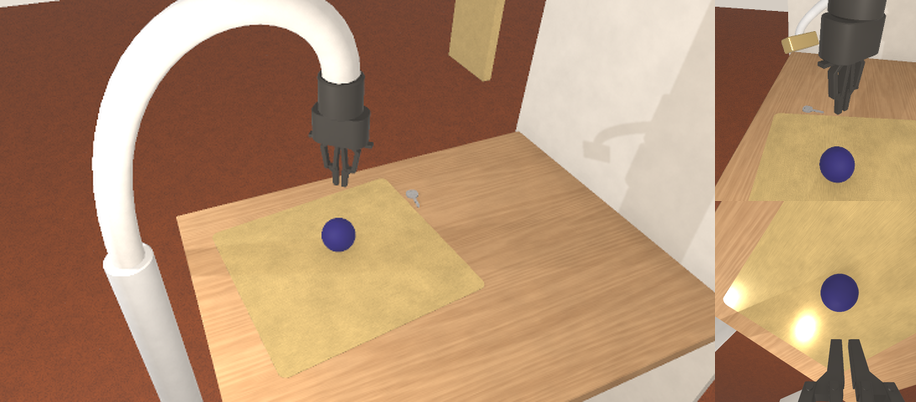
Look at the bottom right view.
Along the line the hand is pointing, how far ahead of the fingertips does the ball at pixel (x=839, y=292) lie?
8.9 cm
